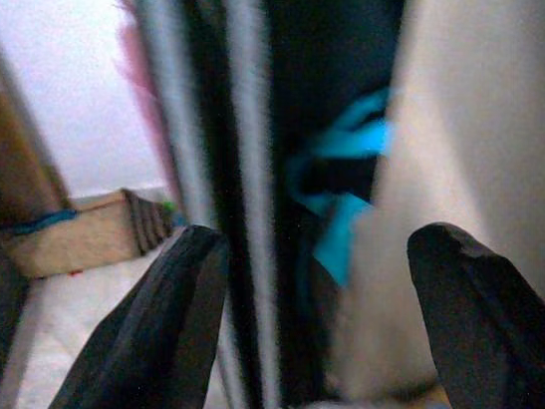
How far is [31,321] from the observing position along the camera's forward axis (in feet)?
3.136

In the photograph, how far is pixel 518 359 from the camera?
58 millimetres

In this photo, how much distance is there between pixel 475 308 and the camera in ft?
0.222

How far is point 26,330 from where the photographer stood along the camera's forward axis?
940mm

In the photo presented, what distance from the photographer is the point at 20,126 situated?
3.165ft

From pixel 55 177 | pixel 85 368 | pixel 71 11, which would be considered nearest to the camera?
pixel 85 368

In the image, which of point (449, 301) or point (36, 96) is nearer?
point (449, 301)

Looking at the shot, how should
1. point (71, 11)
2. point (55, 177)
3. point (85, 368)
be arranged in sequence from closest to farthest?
point (85, 368)
point (71, 11)
point (55, 177)

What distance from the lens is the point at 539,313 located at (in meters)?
0.063

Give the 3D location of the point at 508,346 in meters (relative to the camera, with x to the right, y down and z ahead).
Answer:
(0.036, 0.022, 0.060)

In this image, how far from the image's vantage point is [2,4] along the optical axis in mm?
863

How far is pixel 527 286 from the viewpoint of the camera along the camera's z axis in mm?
69

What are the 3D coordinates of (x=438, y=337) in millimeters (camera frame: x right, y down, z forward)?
(36, 29, 87)

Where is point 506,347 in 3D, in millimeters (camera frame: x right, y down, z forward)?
(36, 22, 60)

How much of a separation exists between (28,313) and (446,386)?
109.3 centimetres

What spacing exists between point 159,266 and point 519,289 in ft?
0.211

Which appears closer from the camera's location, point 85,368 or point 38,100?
point 85,368

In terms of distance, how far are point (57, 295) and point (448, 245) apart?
1108mm

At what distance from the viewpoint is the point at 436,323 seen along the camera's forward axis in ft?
0.286

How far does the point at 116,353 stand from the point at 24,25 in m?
1.045

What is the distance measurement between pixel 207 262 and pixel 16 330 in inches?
40.92
